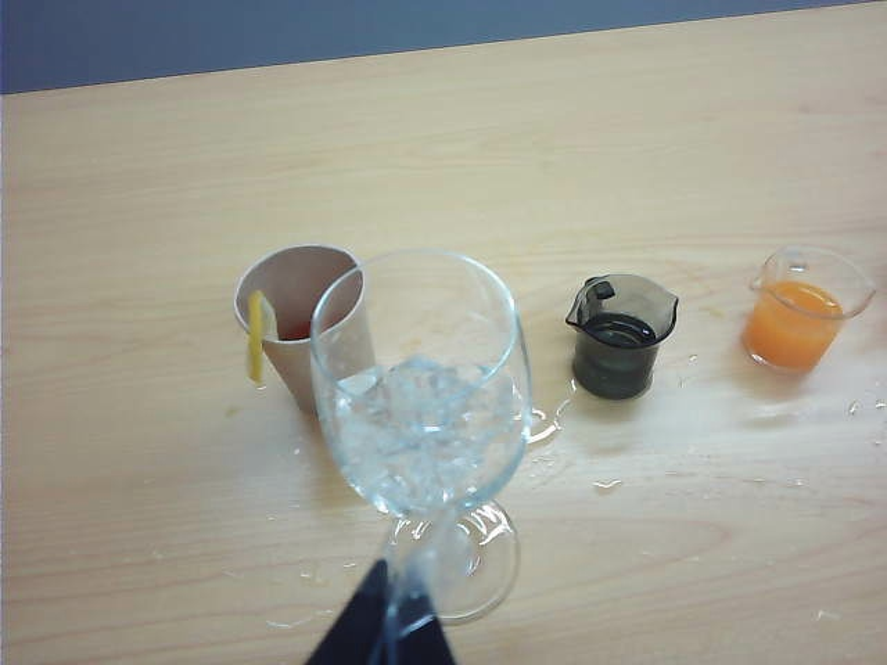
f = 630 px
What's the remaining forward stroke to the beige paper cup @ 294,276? About 28.7 centimeters.
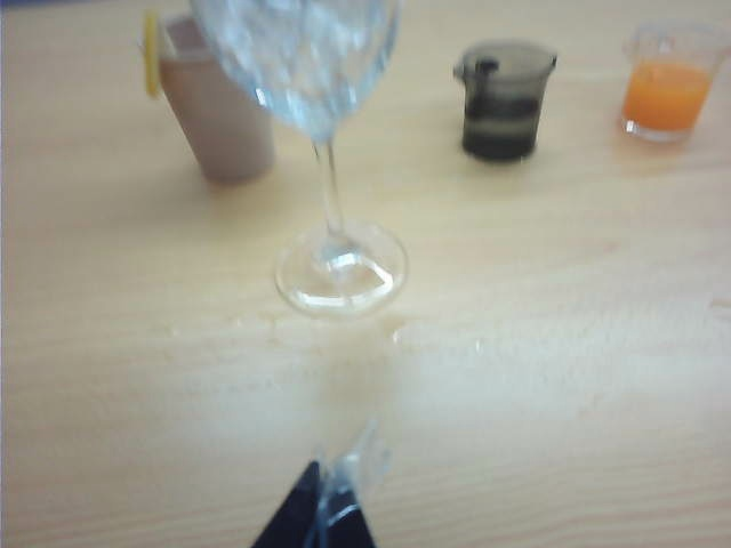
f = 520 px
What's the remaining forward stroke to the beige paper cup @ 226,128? About 26.4 centimeters.
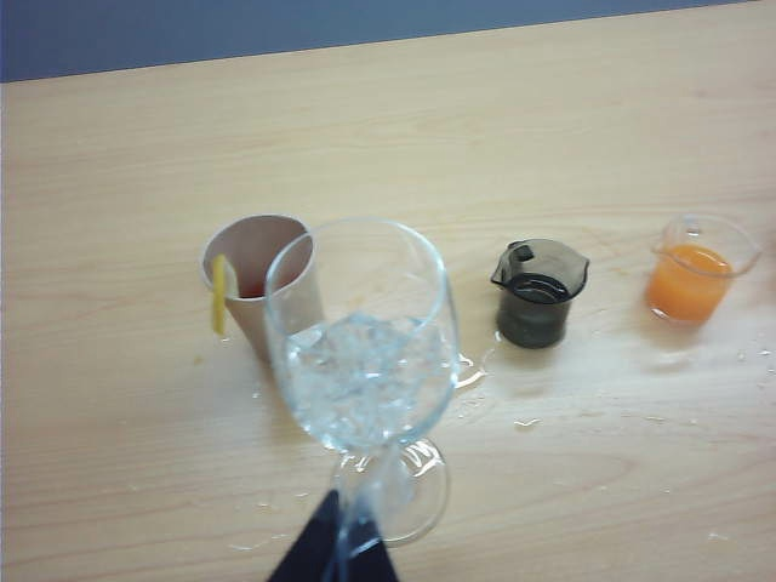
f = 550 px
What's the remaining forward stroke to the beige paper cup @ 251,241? About 28.6 centimeters.
